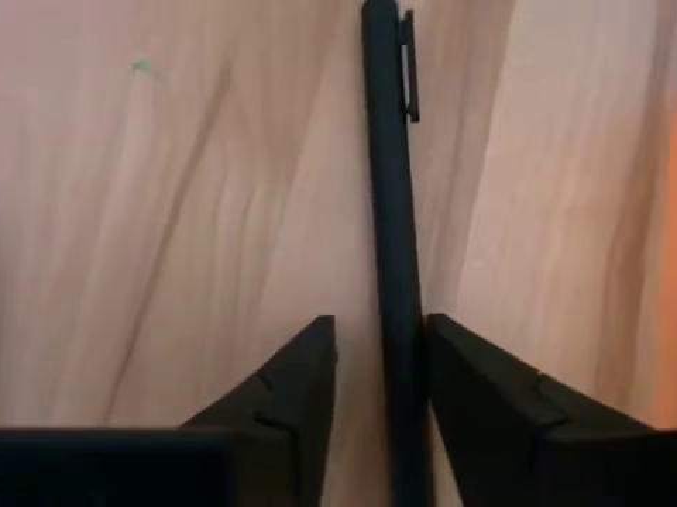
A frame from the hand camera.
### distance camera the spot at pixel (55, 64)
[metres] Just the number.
0.097

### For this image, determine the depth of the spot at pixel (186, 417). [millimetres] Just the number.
90

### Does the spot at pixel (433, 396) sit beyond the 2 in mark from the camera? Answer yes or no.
yes

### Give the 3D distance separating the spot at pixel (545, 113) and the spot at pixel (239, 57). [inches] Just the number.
2.7

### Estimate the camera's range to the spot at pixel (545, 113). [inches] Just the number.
4.0

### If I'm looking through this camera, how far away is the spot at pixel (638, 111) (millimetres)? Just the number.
102

